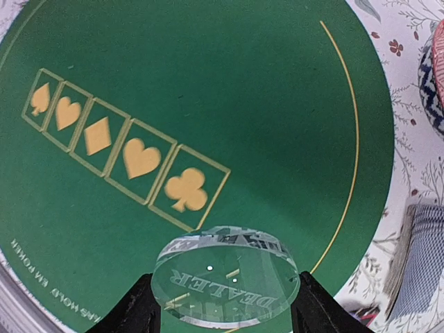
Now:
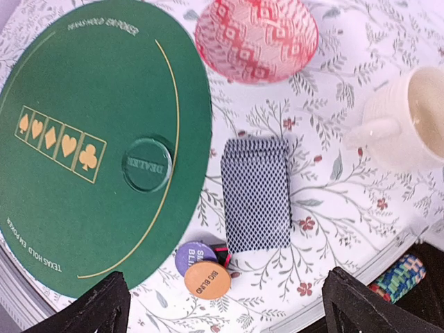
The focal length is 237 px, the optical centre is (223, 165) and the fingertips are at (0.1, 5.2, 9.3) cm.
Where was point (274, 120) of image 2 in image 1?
[441, 181]
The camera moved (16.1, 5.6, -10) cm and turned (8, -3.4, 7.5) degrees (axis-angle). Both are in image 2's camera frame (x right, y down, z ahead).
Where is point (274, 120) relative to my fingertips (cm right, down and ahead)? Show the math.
Same point in image 1: (441, 181)
Lens distortion: too large to triangulate
Depth by eye ≈ 24.2 cm
Right of the camera ≈ 5.4 cm
Down from the camera ≈ -4.7 cm
Offset = (right, down, depth) - fingertips = (5.4, -4.7, 24.2) - (0.1, 5.2, 9.3) = (5.3, -9.9, 14.9) cm
Would closing now pinch that exact spot? no
